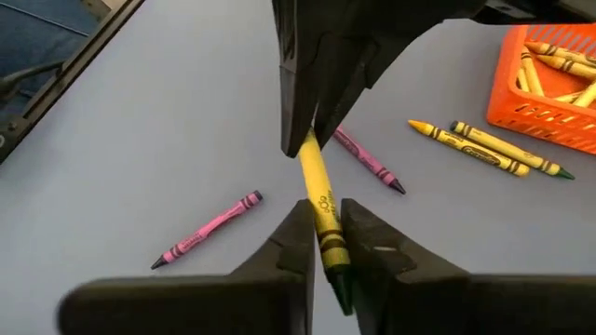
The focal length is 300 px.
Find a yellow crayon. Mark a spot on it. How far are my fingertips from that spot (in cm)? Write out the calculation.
Where the fingertips would meet: pixel (327, 218), depth ≈ 10.9 cm
Yellow crayon: pixel (445, 138), depth ≈ 23.6 cm
Forward = object depth − fingertip depth = 23.6 − 10.9 = 12.7 cm
Right of the fingertips ≈ 10.5 cm
Down from the fingertips ≈ -4.1 cm
Distance = √(forward² + right² + down²) = √(12.7² + 10.5² + (-4.1)²) = 17.0 cm
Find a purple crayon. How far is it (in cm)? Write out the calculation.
Position in the image: (247, 203)
Edges: (151, 268), (260, 193)
Size in the image = √((260 − 151)² + (268 − 193)²) = 132 px
Actual size ≈ 9.2 cm
Depth = focal length × actual size / size in the image = 300 × 9.2 / 132 = 20.9 cm
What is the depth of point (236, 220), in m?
0.226
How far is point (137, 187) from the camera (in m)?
0.238
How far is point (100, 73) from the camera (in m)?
0.278
